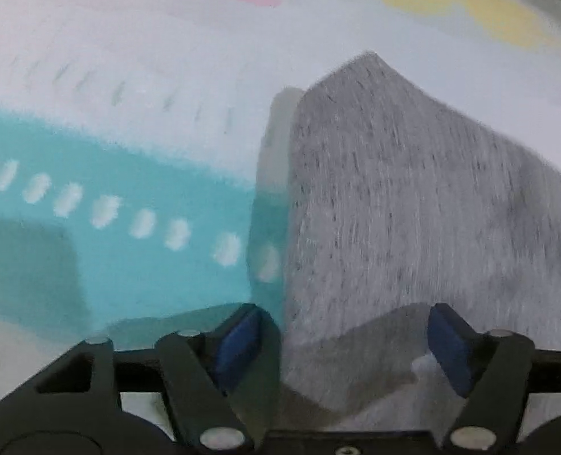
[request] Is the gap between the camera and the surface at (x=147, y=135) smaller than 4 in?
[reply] No.
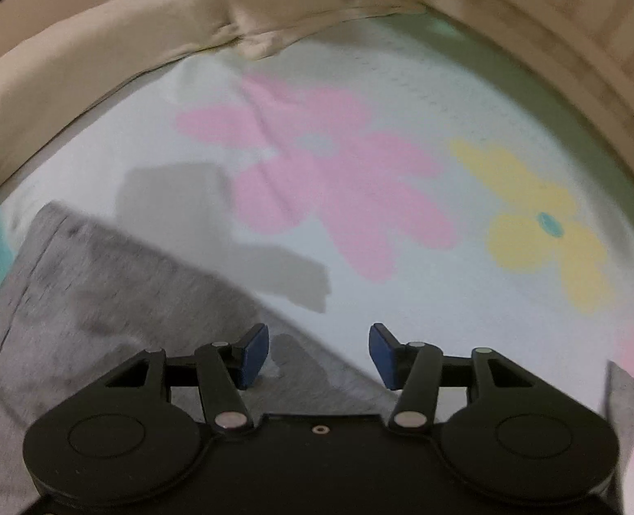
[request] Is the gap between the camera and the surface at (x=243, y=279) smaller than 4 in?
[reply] No.
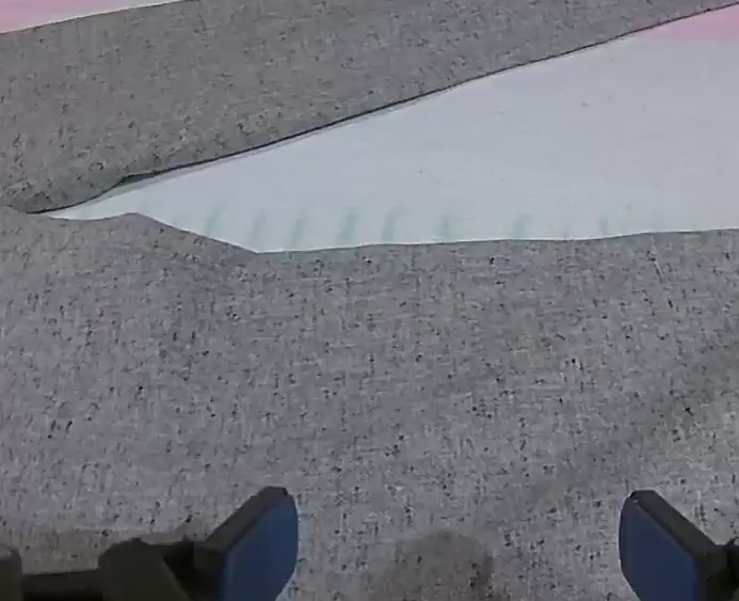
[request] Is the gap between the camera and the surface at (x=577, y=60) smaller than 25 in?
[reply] Yes.
